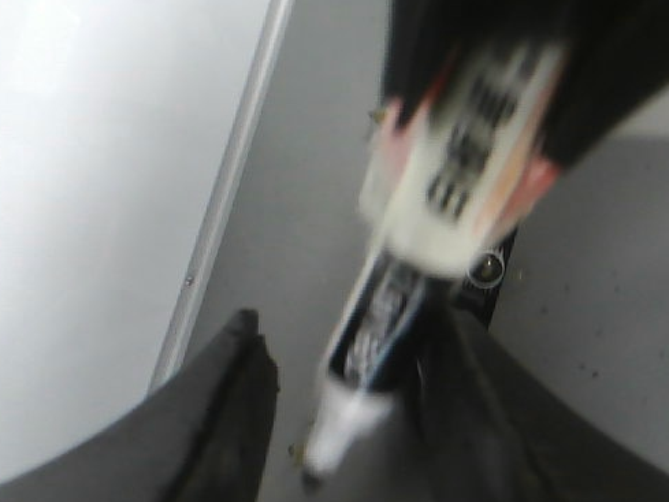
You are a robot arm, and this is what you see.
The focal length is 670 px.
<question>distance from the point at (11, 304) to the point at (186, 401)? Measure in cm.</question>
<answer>Roughly 23.7cm</answer>
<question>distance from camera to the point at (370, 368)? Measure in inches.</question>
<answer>Roughly 4.4in</answer>
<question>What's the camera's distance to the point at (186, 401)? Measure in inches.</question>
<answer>Roughly 3.7in</answer>
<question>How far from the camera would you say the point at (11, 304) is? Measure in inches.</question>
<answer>Roughly 11.7in</answer>
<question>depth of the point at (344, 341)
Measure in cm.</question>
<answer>Roughly 11.2cm</answer>
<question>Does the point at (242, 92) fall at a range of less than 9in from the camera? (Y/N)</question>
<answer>N</answer>
